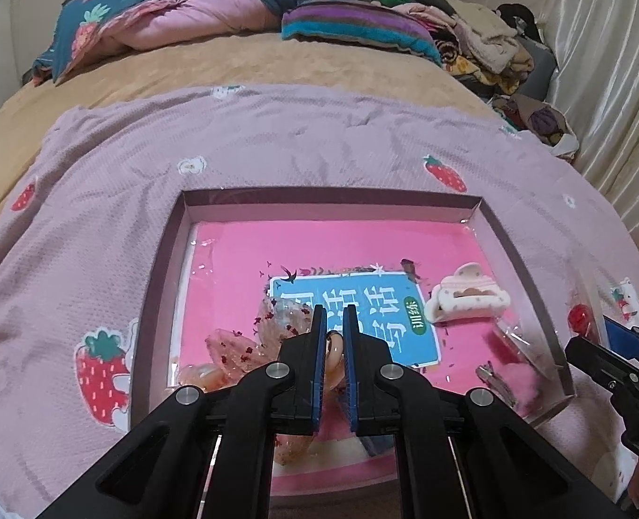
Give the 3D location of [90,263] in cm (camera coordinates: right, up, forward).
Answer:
(-20.3, -0.6, 19.7)

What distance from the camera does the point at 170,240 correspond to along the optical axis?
0.206 m

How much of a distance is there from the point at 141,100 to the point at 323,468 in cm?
53.7

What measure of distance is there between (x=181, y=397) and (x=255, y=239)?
189 mm

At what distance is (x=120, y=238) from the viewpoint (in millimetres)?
219

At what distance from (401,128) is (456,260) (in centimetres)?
24.6

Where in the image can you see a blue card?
(357, 318)

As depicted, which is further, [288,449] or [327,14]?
[327,14]

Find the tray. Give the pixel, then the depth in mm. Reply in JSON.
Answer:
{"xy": [334, 195], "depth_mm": 253}

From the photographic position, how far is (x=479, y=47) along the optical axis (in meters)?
1.050

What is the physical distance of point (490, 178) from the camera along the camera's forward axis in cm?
35.1

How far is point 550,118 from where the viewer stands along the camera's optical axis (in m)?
1.001

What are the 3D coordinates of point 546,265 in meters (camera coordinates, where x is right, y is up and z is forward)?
(0.264, -0.010, 0.261)

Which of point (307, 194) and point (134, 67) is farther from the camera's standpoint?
point (134, 67)

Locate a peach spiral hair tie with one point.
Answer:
(334, 354)

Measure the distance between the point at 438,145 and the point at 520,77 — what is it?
1.523 meters

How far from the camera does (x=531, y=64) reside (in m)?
1.056

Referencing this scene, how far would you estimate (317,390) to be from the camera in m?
0.073

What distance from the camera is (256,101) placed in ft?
1.280
